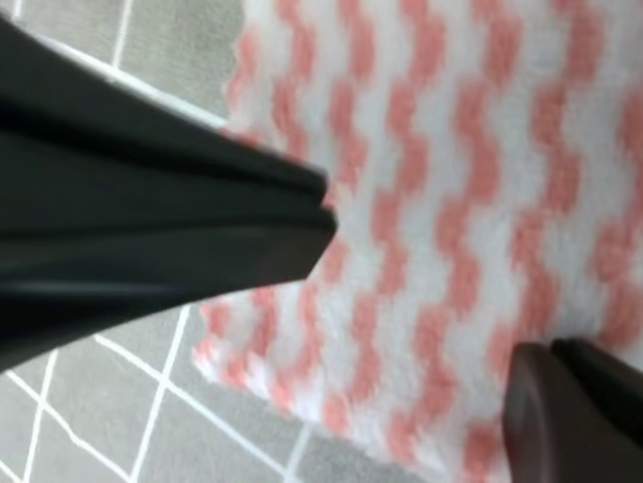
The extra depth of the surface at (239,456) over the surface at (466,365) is 4 cm.
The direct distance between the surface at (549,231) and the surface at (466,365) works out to 3 cm.
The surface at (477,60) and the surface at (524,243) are 4 cm apart.
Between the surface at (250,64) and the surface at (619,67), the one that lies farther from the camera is the surface at (250,64).
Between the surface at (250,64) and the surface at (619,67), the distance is 8 cm.
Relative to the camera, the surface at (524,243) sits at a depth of 12 cm.
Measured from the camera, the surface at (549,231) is 12 cm away.
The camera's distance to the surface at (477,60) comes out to 12 cm.
